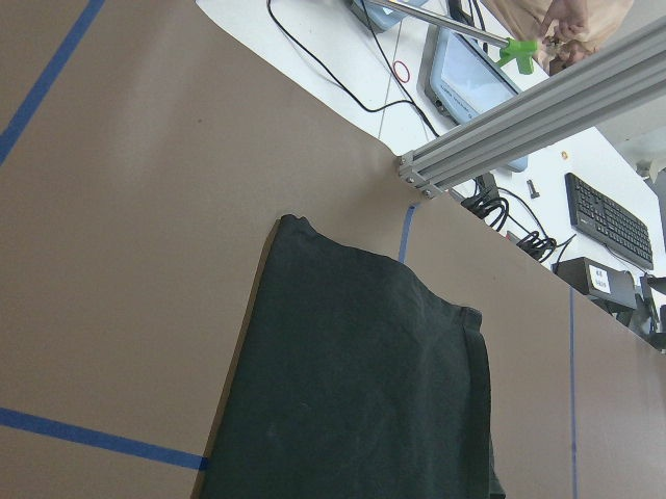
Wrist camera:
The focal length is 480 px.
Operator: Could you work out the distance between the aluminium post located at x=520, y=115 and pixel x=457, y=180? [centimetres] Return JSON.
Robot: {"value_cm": 12.7}
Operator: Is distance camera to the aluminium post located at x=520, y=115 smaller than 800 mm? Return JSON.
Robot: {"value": true}
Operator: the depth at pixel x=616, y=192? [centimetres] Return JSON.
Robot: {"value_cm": 137.6}
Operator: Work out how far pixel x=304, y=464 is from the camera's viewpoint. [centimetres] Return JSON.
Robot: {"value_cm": 43.5}
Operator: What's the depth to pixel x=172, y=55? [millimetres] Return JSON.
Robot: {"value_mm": 459}
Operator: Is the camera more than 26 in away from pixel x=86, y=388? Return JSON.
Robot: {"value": false}
